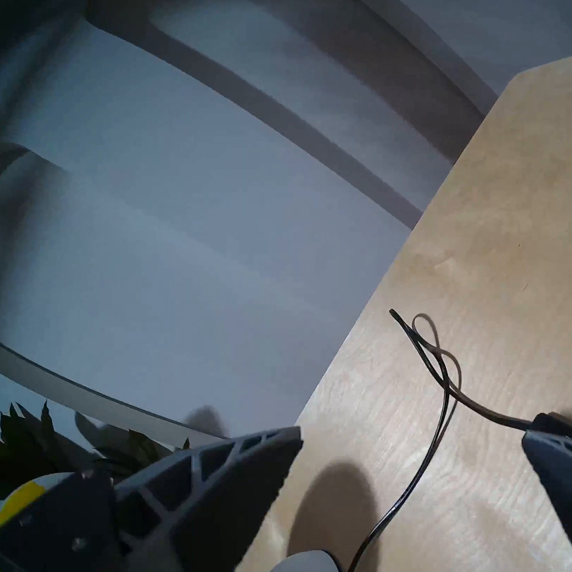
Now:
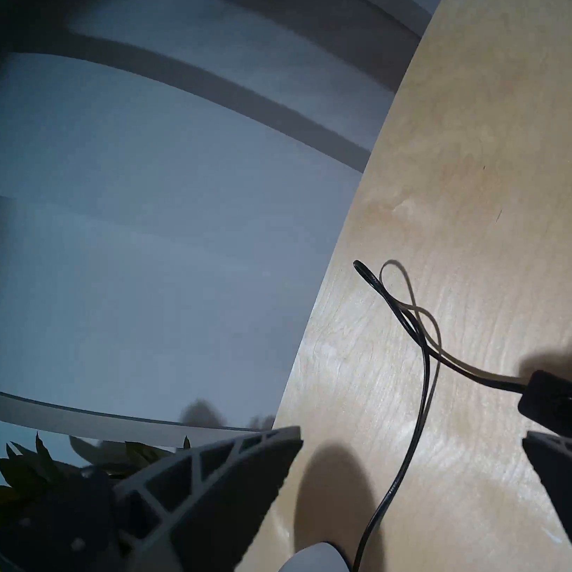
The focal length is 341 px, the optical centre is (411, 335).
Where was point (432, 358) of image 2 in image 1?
[451, 396]
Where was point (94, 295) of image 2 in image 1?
[132, 286]
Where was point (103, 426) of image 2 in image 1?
[110, 411]
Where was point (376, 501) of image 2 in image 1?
[378, 516]
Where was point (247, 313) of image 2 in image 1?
[272, 332]
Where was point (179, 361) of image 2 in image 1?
[197, 364]
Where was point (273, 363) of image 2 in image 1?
[285, 384]
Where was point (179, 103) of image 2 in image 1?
[250, 128]
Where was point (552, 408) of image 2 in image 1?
hidden
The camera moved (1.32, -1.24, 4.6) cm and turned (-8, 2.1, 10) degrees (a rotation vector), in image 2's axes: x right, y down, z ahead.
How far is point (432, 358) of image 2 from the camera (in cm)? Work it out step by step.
Match in image 1: (451, 396)
Lens distortion: small
Without the rotation = (451, 396) rotated by (8, -2.1, -10) degrees = (444, 341)
Parallax in y = 341 - 358 = -17 px
Pixels from centre = 341 - 335 = 6 px
Depth = (focal length * move down - pixels from centre * move ahead) / parallax = (341 * (-1.24) - 6 * 4.6) / (-17) = (-422.84 - 27.6) / (-17) = -450.44 / (-17) = 26.5 cm
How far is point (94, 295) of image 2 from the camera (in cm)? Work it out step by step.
Match in image 1: (132, 286)
Lens distortion: too large to triangulate
Depth ≈ 115.2 cm
